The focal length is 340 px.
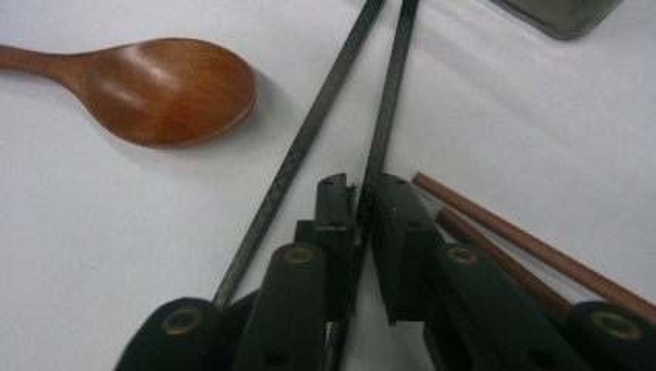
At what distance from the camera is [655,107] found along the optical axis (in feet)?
0.382

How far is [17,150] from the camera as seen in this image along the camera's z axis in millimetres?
125

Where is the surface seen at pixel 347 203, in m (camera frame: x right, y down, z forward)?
(0.005, 0.005, 0.084)

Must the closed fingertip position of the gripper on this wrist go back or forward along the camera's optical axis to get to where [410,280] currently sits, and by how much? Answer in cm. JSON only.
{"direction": "back", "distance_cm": 3.9}

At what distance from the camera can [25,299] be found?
11.2cm

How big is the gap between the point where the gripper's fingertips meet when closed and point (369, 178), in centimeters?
1.0

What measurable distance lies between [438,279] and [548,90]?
0.310ft

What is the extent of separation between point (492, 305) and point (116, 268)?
11.4cm

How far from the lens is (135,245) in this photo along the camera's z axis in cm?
11.4

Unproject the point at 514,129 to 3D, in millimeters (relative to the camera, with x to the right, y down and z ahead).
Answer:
(65, -20, 117)

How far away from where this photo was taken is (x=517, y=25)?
127mm

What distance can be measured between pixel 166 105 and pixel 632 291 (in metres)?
0.160

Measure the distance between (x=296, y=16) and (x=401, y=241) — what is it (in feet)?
0.342

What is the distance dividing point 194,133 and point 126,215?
0.128 ft

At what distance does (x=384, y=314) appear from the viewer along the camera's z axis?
105mm

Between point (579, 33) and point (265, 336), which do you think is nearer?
point (265, 336)

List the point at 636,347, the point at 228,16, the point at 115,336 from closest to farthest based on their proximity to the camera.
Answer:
the point at 636,347 → the point at 115,336 → the point at 228,16

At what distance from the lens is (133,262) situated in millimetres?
113

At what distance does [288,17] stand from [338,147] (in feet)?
0.192

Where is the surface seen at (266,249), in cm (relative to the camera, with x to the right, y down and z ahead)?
(-2.0, 2.1, 11.2)

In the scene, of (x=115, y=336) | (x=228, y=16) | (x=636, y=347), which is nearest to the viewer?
(x=636, y=347)

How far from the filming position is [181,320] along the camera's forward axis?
56mm

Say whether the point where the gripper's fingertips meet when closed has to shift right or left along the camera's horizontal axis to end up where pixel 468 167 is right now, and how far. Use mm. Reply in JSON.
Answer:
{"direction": "right", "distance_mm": 39}

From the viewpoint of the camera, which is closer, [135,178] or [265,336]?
[265,336]

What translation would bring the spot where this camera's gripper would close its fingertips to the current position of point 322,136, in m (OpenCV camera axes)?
(-0.011, -0.024, 0.008)

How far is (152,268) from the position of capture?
0.112 metres

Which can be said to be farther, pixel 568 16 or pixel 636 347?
pixel 568 16
